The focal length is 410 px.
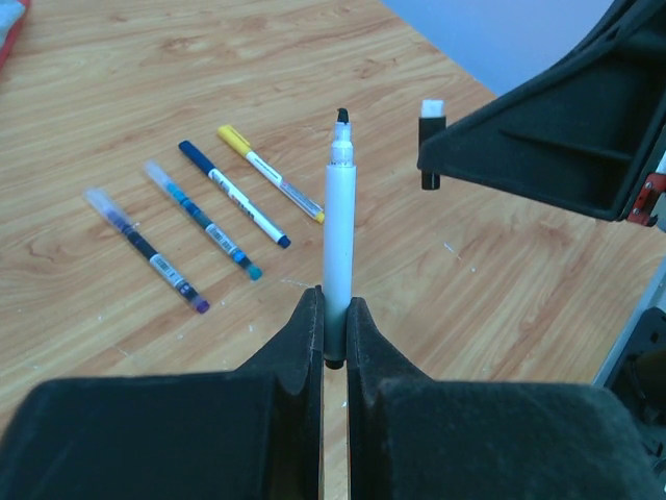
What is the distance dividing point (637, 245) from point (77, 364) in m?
0.60

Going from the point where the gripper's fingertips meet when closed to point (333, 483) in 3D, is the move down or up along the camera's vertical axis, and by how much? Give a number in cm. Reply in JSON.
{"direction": "down", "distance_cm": 13.4}

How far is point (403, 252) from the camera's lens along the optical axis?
1.277ft

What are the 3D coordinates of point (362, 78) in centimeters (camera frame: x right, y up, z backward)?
(3.0, 22.8, -52.7)

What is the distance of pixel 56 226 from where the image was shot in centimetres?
30.9

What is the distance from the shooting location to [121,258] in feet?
1.02

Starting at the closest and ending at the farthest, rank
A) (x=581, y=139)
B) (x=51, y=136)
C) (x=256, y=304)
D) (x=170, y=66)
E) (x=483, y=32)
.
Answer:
1. (x=581, y=139)
2. (x=256, y=304)
3. (x=51, y=136)
4. (x=170, y=66)
5. (x=483, y=32)

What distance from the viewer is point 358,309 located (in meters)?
0.12

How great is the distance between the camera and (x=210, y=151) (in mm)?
391

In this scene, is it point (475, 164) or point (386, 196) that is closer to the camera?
point (475, 164)

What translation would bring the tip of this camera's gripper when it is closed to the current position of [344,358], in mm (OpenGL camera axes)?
(2, -4, 61)

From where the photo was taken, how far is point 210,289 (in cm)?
31.7

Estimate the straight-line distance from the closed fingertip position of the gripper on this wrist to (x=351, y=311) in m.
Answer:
0.03

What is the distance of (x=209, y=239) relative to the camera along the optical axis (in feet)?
1.12

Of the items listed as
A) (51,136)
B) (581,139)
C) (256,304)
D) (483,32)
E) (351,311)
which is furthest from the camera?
(483,32)

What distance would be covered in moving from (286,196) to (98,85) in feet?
0.72

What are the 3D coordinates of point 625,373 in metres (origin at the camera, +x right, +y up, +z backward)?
(0.264, -0.110, -0.370)

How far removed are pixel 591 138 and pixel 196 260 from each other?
27.7cm

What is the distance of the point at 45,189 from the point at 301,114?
258 mm

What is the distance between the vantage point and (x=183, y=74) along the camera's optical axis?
439 mm

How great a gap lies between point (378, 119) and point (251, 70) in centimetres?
16.0

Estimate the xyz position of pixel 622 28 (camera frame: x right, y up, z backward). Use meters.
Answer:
(0.099, 0.079, -0.141)

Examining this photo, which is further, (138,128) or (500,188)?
(138,128)

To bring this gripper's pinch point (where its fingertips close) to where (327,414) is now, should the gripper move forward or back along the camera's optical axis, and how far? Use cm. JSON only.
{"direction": "back", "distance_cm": 7.1}

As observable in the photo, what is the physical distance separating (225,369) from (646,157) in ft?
0.88

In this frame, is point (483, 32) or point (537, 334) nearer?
point (537, 334)

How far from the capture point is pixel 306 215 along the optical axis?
0.38 metres
